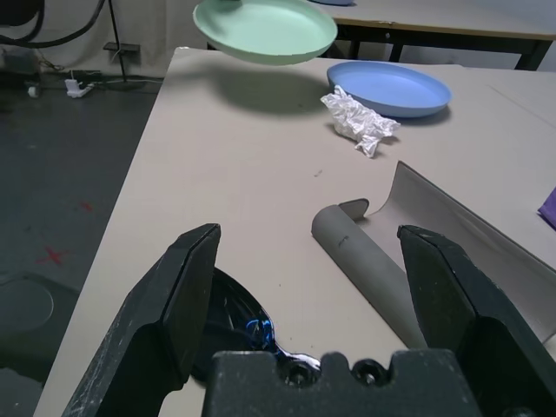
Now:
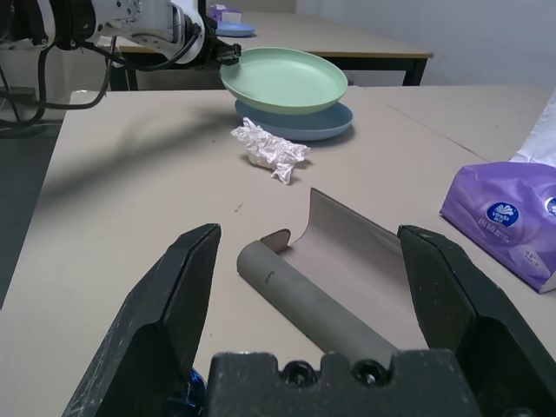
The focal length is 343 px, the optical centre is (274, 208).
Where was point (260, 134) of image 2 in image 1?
[350, 103]
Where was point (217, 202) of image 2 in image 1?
[298, 165]
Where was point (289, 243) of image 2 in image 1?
[366, 214]
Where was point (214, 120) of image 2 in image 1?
[303, 86]
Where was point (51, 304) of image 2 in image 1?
[145, 231]
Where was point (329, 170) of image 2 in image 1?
[417, 149]
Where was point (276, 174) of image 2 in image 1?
[361, 146]
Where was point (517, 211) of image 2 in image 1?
out of view
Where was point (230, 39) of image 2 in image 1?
[328, 6]
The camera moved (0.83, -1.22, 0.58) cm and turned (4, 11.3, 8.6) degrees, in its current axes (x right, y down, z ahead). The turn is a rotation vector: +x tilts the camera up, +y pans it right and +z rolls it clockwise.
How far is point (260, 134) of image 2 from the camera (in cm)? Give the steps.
Same point in image 1: (350, 103)
Lens distortion: small
With the camera's turn undone = (350, 103) rotated by (-4, -11.3, -8.6) degrees = (267, 126)
Disparity in y = 126 - 134 = -8 px, too small to triangulate
Depth by eye: about 41.7 cm
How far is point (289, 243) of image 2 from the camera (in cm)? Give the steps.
Same point in image 1: (366, 214)
Lens distortion: small
With the camera's turn undone = (366, 214) rotated by (-4, -11.3, -8.6) degrees = (298, 229)
Disparity in y = 229 - 243 = -14 px
Pixels from centre = 229 - 208 = 21 px
Depth = (focal length * move down - pixels from centre * move ahead) / disparity = (343 * (-1.22) - 21 * 0.58) / (-14) = (-418.46 - 12.18) / (-14) = -430.64 / (-14) = 30.8 cm
